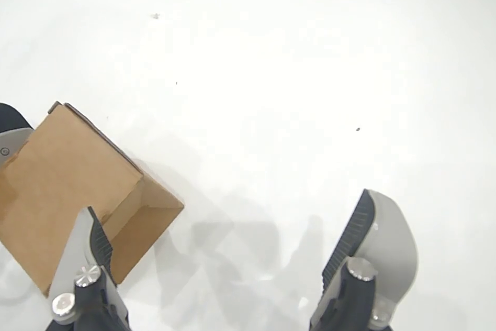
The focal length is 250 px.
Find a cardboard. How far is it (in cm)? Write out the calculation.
Location: (68, 166)
Edge pixels: (22, 267), (123, 153)
Span in the image = √((123 − 22)² + (267 − 153)²) = 152 px
Real span ≈ 8.8 cm
Depth = focal length × real span ÷ span in the image = 250 × 8.8 ÷ 152 = 14.5 cm
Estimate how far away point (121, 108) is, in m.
0.252
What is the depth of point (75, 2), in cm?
32.6
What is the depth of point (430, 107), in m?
0.201
